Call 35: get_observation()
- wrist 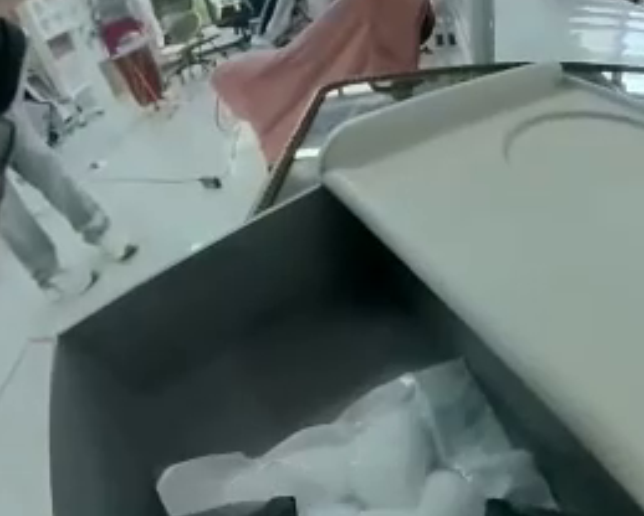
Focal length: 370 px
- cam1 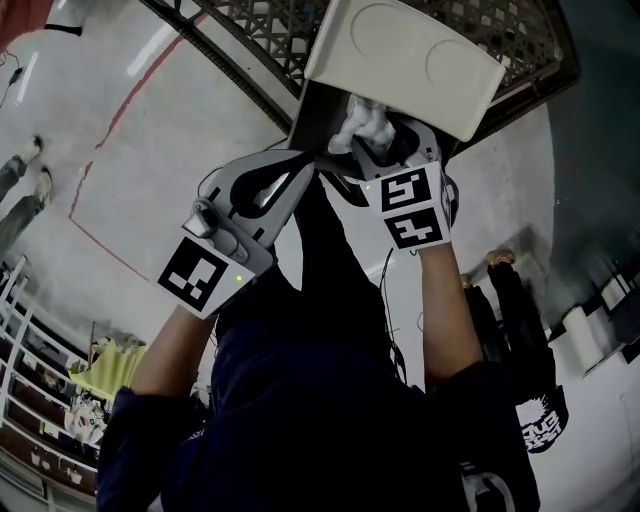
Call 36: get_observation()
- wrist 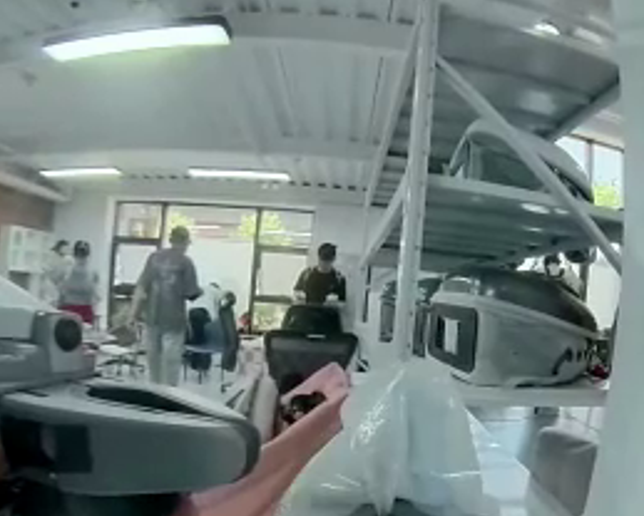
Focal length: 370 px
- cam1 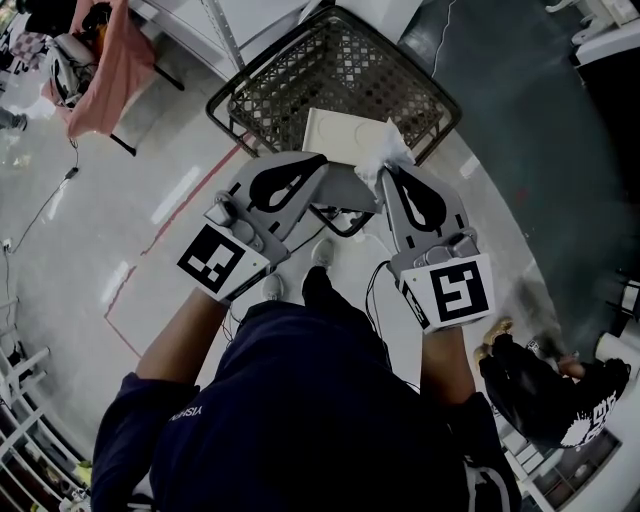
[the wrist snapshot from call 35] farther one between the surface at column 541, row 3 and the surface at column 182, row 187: The surface at column 182, row 187
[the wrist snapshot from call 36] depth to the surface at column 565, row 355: 0.694 meters
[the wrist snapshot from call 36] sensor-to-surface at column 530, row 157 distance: 0.674 meters
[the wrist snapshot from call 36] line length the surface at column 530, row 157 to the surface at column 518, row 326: 0.347 meters
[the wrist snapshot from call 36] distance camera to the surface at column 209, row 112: 3.415 meters
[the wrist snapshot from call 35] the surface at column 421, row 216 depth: 0.116 meters
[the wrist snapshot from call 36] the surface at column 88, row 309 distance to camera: 3.153 meters
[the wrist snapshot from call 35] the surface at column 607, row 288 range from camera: 0.079 meters
